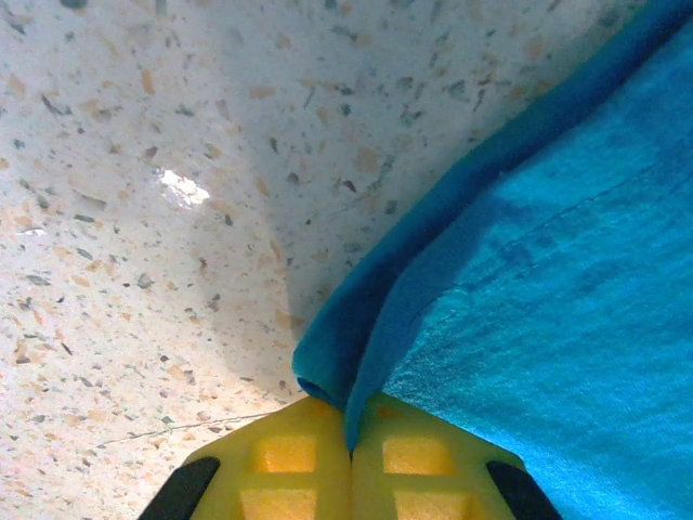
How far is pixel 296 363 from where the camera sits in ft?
0.270

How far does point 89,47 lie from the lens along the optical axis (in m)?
0.059

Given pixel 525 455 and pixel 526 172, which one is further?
pixel 525 455

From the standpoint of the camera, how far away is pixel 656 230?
6.7 cm

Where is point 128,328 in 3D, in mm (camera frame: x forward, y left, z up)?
(86, 45, -14)

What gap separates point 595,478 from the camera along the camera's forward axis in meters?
0.100

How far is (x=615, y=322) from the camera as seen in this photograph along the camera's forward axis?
0.077 meters

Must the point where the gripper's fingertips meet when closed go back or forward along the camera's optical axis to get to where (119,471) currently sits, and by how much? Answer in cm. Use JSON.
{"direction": "forward", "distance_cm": 1.8}

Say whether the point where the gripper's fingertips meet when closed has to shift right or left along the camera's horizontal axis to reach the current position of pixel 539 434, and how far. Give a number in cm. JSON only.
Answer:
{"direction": "right", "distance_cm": 4.2}

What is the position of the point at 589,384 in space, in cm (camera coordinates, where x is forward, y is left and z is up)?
(8.5, -4.9, -2.5)

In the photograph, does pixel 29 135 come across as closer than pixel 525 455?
Yes

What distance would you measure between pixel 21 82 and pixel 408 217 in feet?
0.203

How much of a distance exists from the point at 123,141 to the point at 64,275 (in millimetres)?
32

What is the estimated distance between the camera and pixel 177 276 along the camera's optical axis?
0.078 metres

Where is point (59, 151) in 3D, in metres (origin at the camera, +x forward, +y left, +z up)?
(0.067, 0.046, 0.017)

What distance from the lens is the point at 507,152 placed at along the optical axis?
6.2 cm

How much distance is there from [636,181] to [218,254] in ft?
0.225

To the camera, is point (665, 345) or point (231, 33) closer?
point (231, 33)

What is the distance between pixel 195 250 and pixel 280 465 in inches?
1.59

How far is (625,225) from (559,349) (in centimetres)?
2.7

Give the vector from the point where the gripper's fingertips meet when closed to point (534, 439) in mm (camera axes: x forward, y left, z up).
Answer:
(0, -41, -6)

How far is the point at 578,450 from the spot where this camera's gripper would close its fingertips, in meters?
0.053

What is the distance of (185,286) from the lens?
7.9 cm

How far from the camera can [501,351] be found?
8.1 cm

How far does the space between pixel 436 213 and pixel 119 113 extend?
0.051 meters
